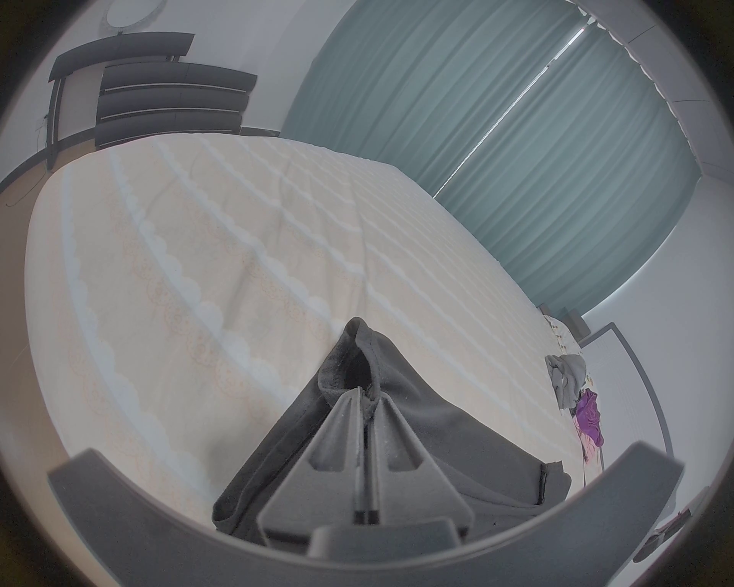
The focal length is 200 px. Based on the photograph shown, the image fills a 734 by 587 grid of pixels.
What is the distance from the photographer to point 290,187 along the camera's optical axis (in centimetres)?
28.7

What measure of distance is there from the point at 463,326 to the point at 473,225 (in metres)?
1.41

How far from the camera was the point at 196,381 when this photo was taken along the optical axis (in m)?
0.09

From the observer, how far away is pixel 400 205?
21.66 inches

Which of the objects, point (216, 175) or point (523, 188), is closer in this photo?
point (216, 175)

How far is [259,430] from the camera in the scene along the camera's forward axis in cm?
9.8

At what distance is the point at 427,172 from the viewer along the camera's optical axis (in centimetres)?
138.9

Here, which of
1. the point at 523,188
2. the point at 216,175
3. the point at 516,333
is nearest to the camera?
the point at 216,175

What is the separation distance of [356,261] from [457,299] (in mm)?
233

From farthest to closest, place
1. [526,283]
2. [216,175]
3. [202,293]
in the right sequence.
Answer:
[526,283], [216,175], [202,293]

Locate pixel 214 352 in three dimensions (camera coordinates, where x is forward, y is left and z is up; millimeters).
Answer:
(108, 100, -39)

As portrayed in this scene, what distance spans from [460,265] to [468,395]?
1.274 ft

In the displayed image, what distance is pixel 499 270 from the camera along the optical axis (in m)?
0.93

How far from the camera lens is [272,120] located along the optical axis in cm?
156.6

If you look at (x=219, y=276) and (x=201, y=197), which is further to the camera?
(x=201, y=197)

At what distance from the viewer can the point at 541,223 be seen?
1.16 meters

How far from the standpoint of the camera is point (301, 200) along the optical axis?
276 mm

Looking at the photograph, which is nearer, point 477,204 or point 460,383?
point 460,383

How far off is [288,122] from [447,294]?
8.231 feet

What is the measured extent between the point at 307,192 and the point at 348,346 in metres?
0.27

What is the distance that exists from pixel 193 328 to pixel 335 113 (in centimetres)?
220.1

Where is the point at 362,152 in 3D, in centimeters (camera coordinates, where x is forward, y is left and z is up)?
(154.9, 3.5, 126.8)

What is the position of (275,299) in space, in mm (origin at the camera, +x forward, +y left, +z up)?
(159, 77, -5)
